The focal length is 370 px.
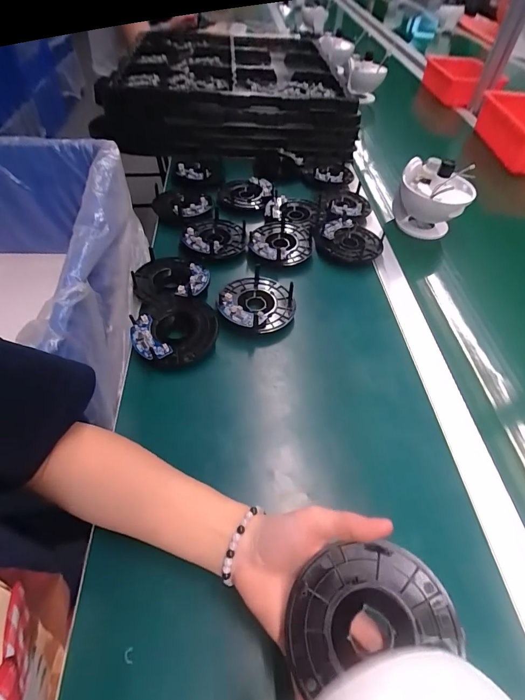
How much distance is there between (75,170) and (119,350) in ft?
1.000

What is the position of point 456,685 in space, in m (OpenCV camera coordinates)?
(0.084, 0.145, 0.161)

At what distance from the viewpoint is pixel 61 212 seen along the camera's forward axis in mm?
591

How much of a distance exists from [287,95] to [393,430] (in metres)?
0.755

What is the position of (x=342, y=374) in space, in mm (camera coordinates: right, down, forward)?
(95, 29, 444)

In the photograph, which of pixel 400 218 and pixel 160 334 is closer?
pixel 160 334

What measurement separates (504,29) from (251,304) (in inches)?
41.65

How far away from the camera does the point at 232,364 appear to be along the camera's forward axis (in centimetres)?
45.1

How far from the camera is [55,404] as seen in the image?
0.961ft

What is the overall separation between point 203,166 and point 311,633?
72.3cm

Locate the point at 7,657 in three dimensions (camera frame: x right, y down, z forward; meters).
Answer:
(-0.128, 0.154, 0.186)

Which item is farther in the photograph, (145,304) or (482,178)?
(482,178)

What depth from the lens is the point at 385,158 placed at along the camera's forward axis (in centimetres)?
123.5

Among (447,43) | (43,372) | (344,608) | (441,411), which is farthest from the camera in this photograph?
(447,43)

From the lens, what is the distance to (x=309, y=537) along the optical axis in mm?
248

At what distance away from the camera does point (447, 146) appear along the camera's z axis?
1175mm

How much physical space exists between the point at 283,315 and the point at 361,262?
0.173 meters

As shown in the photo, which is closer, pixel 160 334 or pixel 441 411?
pixel 160 334

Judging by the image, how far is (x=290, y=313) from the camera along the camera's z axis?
487 millimetres

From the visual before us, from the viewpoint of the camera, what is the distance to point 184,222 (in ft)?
1.974

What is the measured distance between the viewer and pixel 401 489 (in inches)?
14.28

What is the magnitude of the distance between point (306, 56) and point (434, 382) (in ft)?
3.267

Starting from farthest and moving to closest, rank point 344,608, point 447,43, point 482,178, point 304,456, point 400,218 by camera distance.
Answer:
1. point 447,43
2. point 482,178
3. point 400,218
4. point 304,456
5. point 344,608
